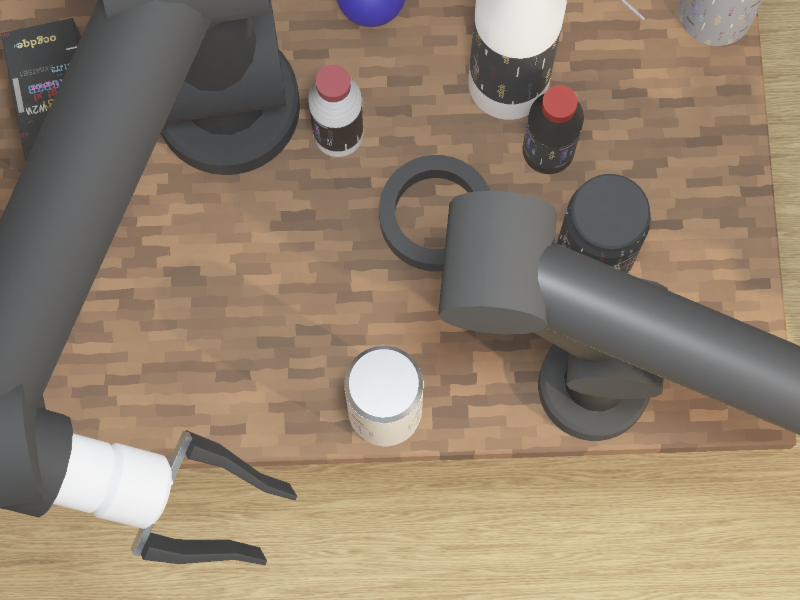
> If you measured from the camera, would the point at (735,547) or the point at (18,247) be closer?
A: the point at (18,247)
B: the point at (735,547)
A: the point at (18,247)
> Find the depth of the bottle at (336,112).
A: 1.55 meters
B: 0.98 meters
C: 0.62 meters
A: 1.55 meters
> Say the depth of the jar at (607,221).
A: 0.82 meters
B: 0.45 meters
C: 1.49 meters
C: 1.49 meters
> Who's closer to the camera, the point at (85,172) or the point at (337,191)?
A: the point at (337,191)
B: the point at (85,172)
B: the point at (85,172)
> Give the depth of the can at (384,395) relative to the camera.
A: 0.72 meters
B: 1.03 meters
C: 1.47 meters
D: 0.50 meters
C: 1.47 meters
